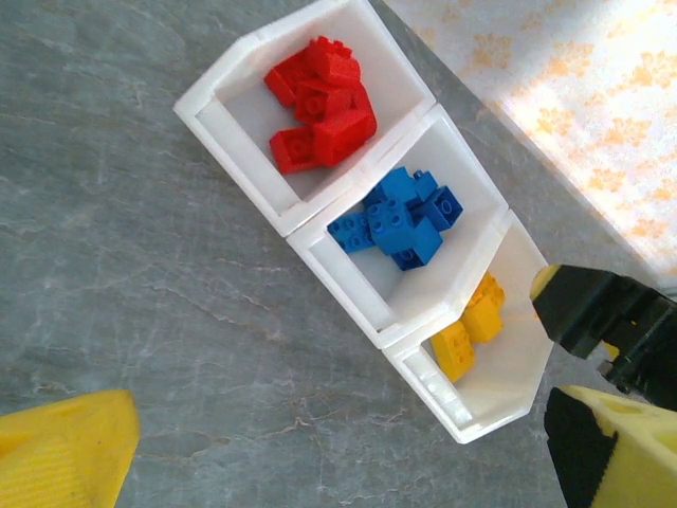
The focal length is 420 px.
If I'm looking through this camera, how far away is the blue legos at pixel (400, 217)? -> 34.4 cm.
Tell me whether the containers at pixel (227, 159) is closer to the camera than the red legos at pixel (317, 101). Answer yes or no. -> Yes.
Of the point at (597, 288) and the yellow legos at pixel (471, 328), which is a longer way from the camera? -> The yellow legos at pixel (471, 328).
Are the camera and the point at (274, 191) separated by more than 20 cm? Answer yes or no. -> Yes.
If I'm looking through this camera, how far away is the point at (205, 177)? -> 31.7 cm.
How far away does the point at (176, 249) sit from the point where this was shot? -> 29.4 cm.
